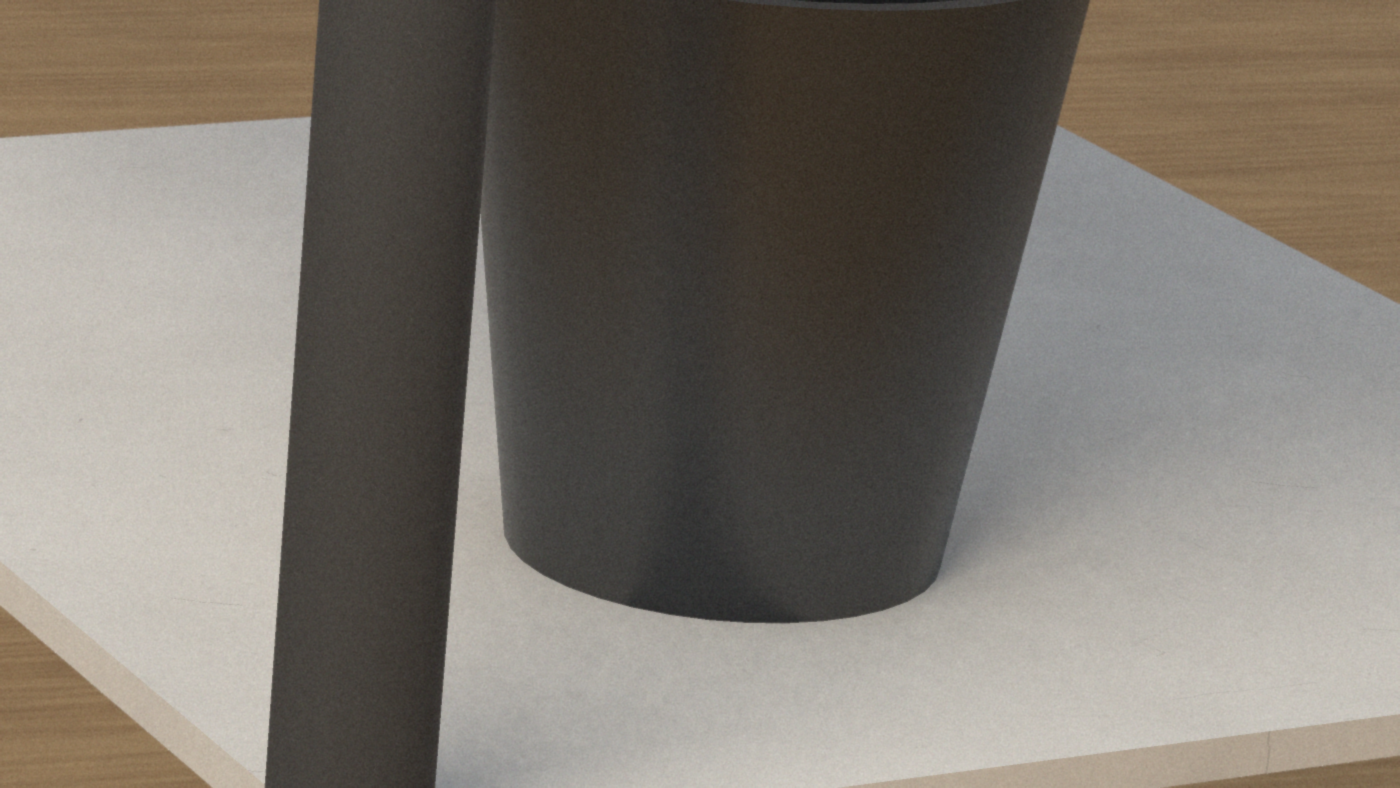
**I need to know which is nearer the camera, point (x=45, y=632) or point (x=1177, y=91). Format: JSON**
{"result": "point (x=45, y=632)"}

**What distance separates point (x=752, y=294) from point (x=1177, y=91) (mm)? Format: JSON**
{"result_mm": 1391}

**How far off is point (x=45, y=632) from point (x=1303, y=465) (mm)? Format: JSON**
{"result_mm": 186}

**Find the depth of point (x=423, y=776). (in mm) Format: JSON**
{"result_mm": 697}

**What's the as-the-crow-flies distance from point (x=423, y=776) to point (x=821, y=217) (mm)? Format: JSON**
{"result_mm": 101}

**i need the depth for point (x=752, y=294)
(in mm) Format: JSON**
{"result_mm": 766}

